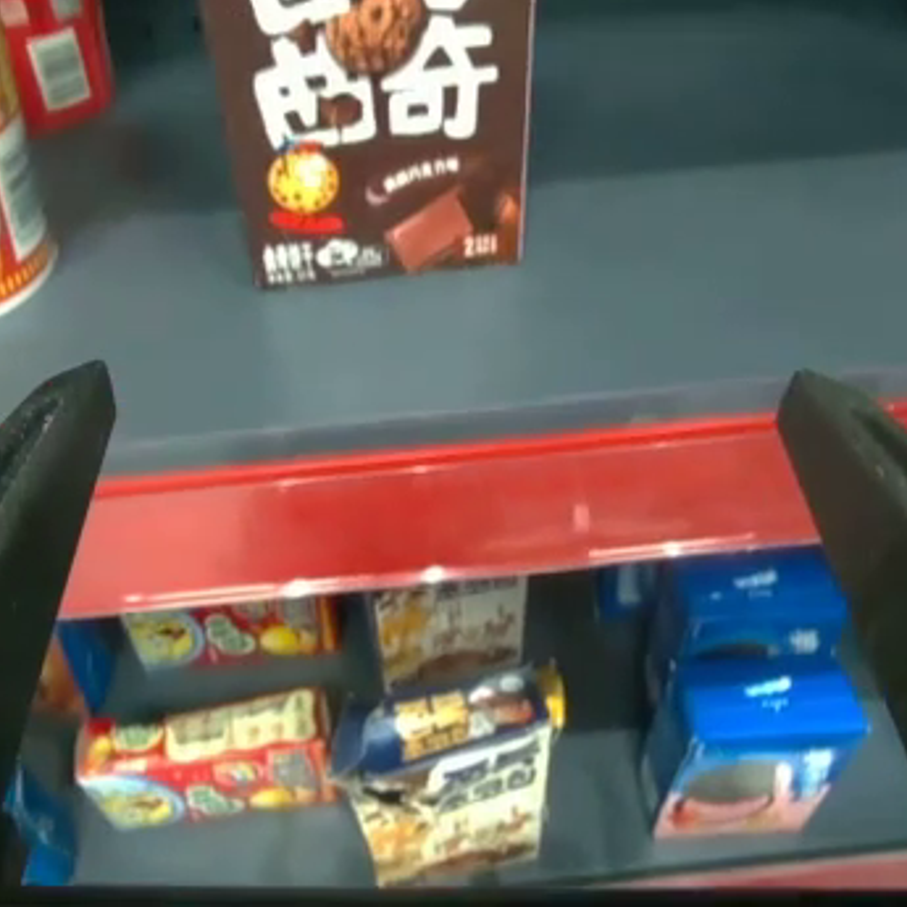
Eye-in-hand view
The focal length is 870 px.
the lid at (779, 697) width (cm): 4
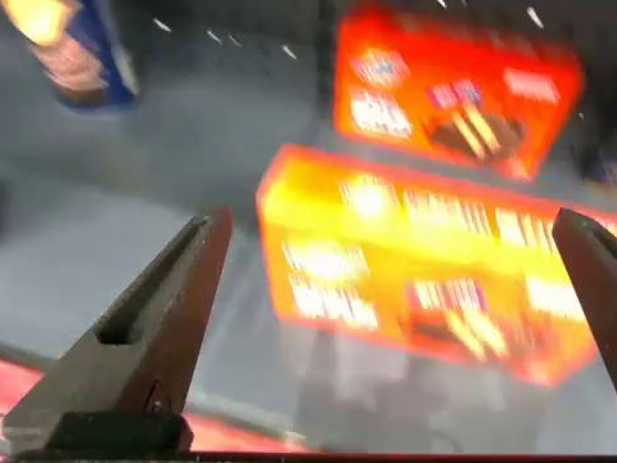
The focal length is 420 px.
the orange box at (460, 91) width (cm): 11
